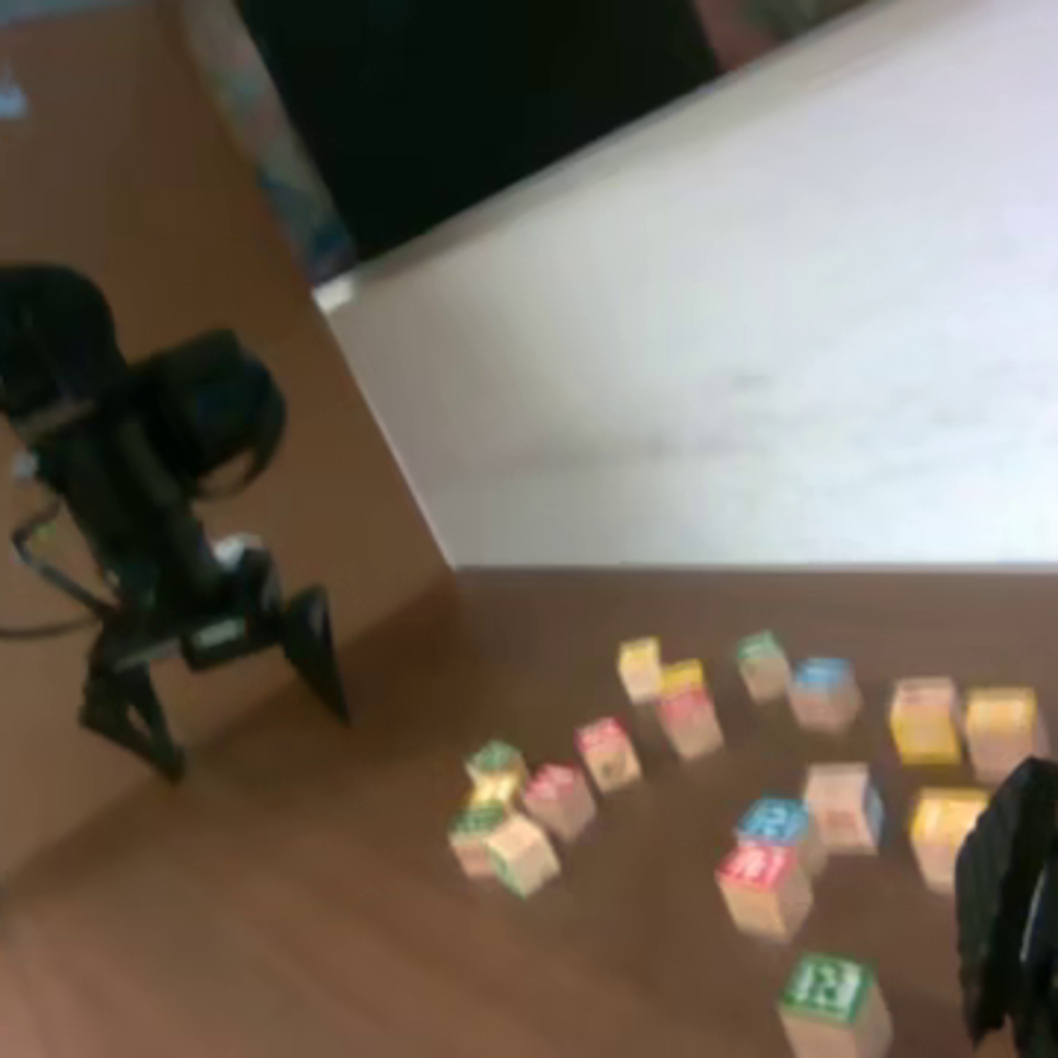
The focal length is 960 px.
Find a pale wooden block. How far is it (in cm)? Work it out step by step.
Position in the image: (833, 1012)
Endpoints: (780, 1005), (886, 1005)
Apparent span = 886 - 780 = 106 px
True span ≈ 4.2 cm
Depth = focal length · true span / apparent span = 960 · 4.2 / 106 = 38.0 cm
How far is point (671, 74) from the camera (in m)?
0.738
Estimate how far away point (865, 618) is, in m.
0.693
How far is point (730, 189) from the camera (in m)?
0.699
